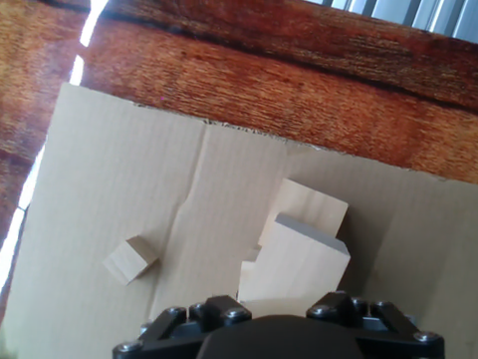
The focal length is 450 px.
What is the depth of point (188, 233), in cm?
43.8
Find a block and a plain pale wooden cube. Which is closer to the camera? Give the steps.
Block: at (302, 260), depth: about 31.4 cm
Plain pale wooden cube: at (131, 258), depth: about 40.8 cm
Comparison: 31.4 < 40.8
Closer: block
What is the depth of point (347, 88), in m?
0.437
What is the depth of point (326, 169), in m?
0.433
